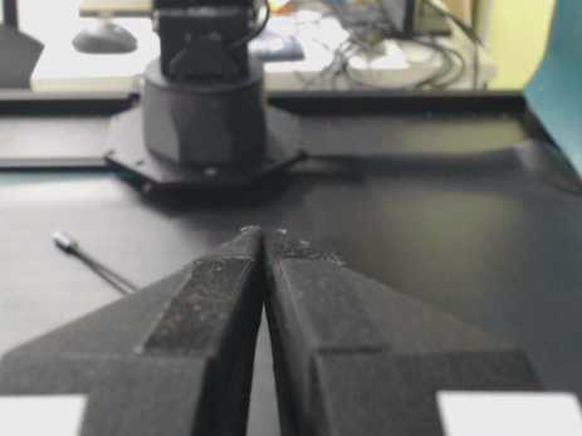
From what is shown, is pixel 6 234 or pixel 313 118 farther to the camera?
pixel 313 118

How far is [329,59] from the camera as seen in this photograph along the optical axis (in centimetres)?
107.0

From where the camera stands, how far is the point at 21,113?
0.809 meters

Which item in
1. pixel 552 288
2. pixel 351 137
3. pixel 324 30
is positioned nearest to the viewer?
pixel 552 288

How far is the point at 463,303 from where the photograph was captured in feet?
1.875

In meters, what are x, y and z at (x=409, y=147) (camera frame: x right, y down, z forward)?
(0.111, -0.066, 0.777)

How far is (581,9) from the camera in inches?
28.00

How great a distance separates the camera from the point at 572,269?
2.033 feet

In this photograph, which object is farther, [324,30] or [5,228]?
[324,30]

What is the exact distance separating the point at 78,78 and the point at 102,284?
51.5cm

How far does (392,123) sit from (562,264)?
10.21 inches

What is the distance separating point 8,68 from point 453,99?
0.918 metres

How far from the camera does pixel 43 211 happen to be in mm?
637

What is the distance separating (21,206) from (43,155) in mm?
100

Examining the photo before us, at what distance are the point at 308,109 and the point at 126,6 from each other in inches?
21.46

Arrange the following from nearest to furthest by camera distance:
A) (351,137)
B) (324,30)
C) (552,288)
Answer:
(552,288)
(351,137)
(324,30)

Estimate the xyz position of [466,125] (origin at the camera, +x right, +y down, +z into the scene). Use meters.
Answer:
(0.177, -0.094, 0.834)

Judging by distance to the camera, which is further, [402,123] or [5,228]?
[402,123]

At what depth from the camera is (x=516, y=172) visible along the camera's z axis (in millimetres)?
757

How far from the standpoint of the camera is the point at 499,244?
645mm

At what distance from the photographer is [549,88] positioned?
0.781 metres

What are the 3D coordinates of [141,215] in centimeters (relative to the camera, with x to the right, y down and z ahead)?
(-11.9, -0.2, 64.4)

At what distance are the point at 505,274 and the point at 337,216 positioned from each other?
0.457 feet
